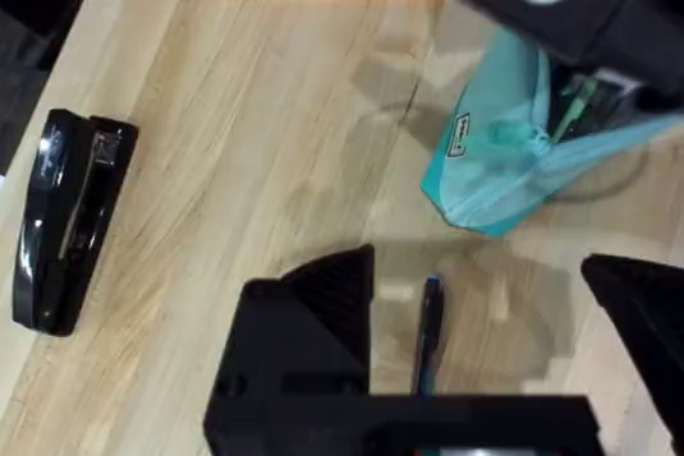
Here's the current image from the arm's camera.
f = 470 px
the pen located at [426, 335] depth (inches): 14
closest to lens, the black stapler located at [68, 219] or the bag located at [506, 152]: bag
